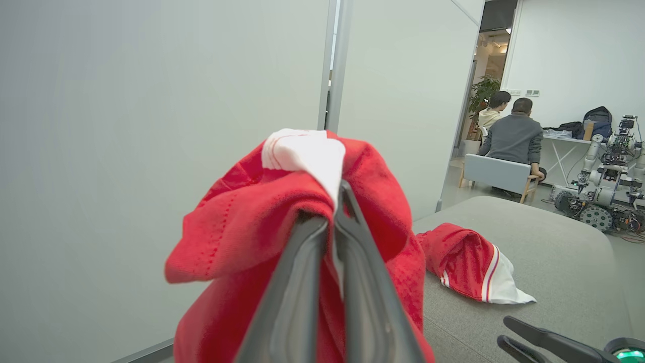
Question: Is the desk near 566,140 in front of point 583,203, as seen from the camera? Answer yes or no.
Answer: no

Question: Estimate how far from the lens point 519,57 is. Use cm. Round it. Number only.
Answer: 341

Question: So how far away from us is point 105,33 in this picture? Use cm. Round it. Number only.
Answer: 39

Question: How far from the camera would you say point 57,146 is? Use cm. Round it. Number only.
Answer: 39

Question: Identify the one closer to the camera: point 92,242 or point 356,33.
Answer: point 92,242

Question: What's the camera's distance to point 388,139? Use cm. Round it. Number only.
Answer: 100

